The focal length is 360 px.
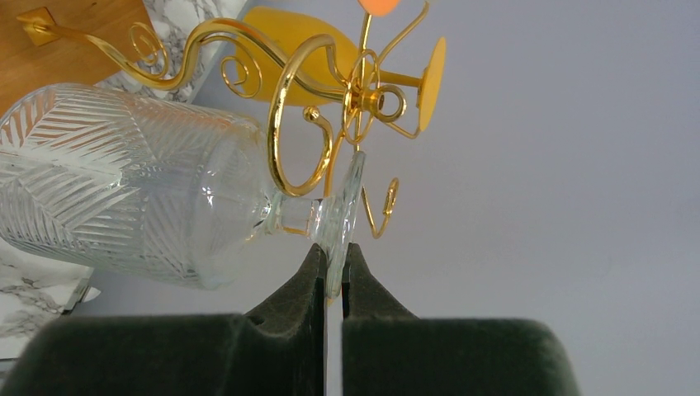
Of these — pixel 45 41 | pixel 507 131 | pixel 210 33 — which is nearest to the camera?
pixel 210 33

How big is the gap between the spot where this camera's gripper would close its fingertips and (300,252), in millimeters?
298

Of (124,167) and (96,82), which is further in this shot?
(96,82)

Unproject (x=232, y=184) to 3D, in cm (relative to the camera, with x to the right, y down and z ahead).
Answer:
(-4.3, -0.6, 12.8)

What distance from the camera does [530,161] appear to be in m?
0.413

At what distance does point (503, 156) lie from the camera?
423mm

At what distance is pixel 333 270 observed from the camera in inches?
4.34

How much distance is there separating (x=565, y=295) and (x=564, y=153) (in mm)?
161

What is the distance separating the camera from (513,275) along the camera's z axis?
14.75 inches

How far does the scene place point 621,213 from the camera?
0.370 m

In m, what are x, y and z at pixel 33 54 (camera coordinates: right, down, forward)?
(-0.274, -0.126, 0.304)

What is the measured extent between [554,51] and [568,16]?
0.202 ft

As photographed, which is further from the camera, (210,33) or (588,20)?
(588,20)

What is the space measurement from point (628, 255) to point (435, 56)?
0.282 m

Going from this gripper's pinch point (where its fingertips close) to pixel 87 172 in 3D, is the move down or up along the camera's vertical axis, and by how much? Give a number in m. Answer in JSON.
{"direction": "up", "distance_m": 0.028}

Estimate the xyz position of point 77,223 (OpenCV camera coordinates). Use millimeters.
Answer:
(-92, 8, 118)

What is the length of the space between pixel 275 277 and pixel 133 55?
29.4 centimetres

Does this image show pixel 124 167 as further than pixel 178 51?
No

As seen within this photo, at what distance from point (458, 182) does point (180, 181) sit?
35.6 centimetres

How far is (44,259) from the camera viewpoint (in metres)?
0.381

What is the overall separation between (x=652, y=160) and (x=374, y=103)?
1.154ft

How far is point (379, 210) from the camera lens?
1.428ft

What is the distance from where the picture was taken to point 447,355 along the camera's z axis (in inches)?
1.20

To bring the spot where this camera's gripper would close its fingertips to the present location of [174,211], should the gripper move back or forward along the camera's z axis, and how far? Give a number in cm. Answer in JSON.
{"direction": "back", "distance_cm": 3.0}

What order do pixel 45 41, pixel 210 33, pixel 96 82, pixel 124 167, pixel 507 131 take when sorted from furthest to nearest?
pixel 507 131
pixel 96 82
pixel 45 41
pixel 210 33
pixel 124 167

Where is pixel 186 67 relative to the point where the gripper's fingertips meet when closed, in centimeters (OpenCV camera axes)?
(-11.5, -11.6, 10.9)

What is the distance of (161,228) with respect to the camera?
0.392ft
